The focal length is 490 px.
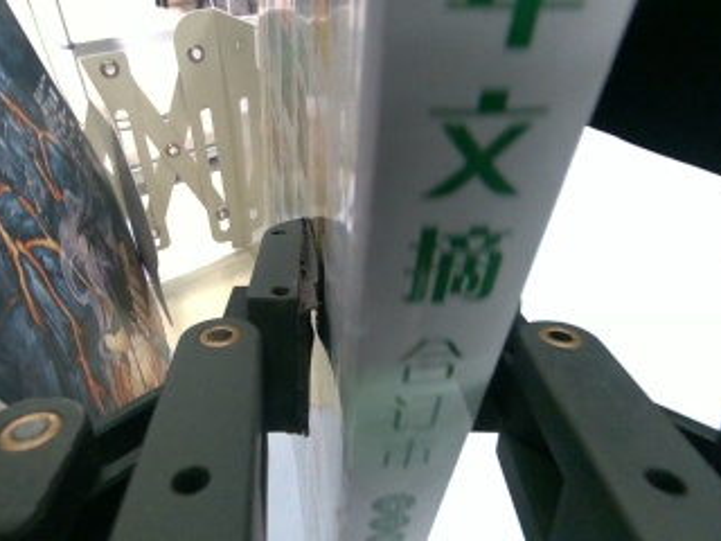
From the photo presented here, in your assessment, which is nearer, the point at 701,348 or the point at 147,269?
the point at 147,269

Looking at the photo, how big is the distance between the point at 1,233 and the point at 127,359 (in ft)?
0.279

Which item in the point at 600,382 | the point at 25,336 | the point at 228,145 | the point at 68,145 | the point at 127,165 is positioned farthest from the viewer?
the point at 228,145

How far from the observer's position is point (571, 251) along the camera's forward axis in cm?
39.4

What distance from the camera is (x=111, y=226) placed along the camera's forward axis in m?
0.250

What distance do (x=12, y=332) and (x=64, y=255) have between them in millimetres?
55

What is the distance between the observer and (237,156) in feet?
1.045

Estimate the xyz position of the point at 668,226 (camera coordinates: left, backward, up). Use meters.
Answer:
(-0.261, -0.430, 0.038)

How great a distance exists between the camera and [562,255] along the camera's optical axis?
0.390 meters

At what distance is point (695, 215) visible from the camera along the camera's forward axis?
1.468 feet

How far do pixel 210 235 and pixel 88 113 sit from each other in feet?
0.382

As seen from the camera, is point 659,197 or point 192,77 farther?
point 659,197

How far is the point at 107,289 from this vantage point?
0.216m

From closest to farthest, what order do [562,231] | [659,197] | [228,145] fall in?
1. [228,145]
2. [562,231]
3. [659,197]

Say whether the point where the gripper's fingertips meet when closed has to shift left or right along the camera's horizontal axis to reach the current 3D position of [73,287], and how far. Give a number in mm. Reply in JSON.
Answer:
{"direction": "left", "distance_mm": 114}

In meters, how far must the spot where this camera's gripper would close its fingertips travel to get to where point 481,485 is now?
0.172

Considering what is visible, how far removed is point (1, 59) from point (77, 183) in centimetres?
5.8

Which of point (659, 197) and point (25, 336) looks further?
point (659, 197)

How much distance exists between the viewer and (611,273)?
37.6cm

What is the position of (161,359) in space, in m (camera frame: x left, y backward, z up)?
(0.111, -0.265, -0.049)

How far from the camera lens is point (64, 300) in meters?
0.171

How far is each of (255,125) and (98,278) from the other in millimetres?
142

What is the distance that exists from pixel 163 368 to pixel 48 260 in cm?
10.9

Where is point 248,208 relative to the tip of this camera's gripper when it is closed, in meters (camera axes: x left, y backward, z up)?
(0.083, -0.232, 0.052)

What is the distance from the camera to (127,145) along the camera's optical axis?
0.919ft

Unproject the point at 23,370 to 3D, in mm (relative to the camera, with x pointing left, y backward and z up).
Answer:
(98, -136, -29)

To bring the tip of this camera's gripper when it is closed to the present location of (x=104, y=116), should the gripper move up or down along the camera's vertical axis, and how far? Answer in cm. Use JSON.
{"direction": "up", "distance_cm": 9.3}
